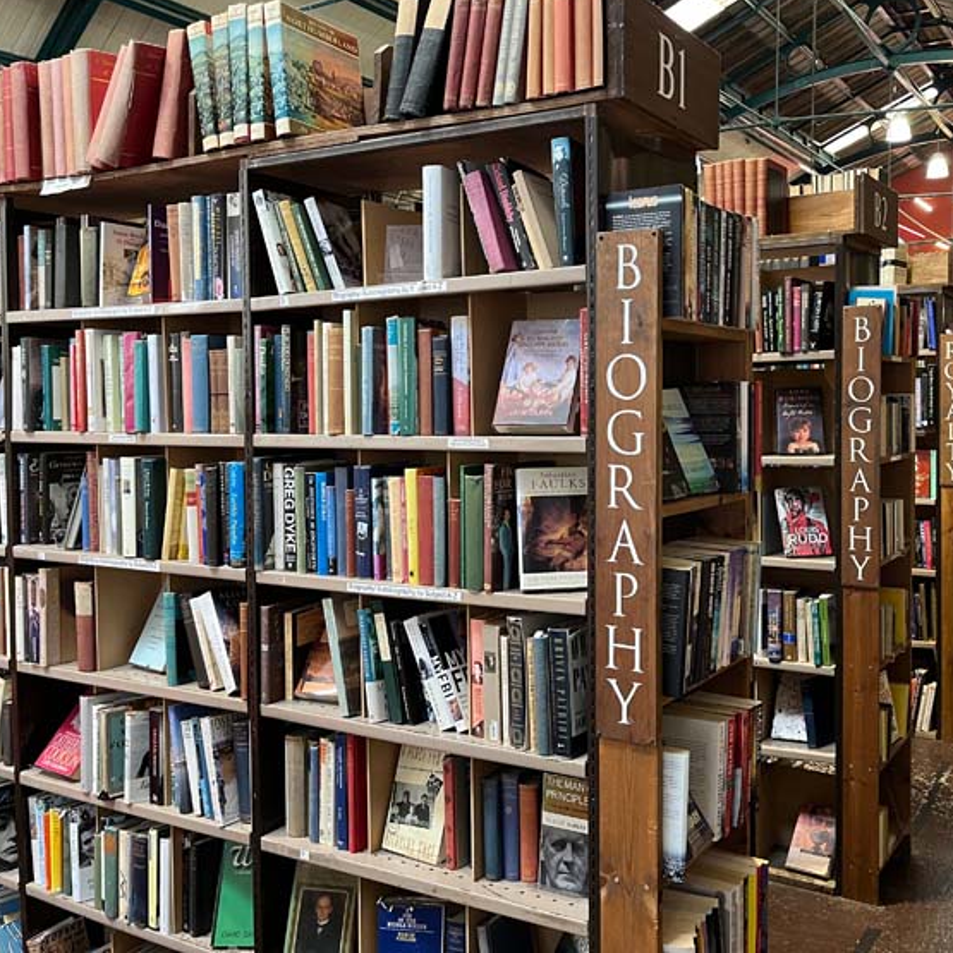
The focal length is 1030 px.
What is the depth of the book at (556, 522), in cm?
233.8
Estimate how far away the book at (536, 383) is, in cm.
237.7
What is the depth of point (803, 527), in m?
3.94
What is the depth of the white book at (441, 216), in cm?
243.6
